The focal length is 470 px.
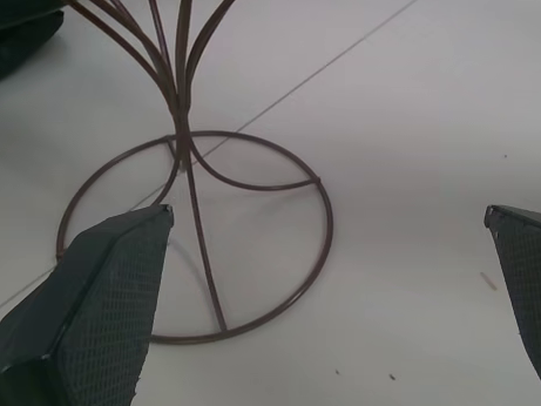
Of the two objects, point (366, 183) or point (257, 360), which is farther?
point (366, 183)

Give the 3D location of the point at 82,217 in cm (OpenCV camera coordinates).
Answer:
(-10.8, 0.8, 27.3)

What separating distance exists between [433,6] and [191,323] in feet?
1.336

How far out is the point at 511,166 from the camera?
0.977 ft

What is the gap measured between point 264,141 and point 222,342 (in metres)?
0.144

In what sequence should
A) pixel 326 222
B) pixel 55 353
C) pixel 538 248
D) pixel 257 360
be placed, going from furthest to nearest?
pixel 326 222
pixel 257 360
pixel 538 248
pixel 55 353

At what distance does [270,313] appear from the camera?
0.746ft

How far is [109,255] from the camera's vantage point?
73 millimetres

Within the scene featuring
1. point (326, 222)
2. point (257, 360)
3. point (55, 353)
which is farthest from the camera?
point (326, 222)

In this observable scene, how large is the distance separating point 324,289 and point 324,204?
2.30 inches

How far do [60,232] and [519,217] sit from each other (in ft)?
0.795

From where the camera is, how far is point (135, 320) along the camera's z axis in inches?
3.21

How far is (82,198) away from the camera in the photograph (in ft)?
0.931

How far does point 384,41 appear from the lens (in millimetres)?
412

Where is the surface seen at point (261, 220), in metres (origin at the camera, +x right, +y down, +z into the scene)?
(-0.005, 0.010, 0.270)

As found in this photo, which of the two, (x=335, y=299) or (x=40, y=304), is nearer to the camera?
(x=40, y=304)

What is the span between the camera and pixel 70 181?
0.969ft

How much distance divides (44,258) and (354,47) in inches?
11.79

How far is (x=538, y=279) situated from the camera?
0.082 meters

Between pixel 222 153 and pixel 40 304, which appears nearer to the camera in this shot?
pixel 40 304

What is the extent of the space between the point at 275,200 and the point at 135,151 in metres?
0.102

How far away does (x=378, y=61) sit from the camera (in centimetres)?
39.0

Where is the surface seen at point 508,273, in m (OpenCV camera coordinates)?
(0.048, 0.014, 0.092)
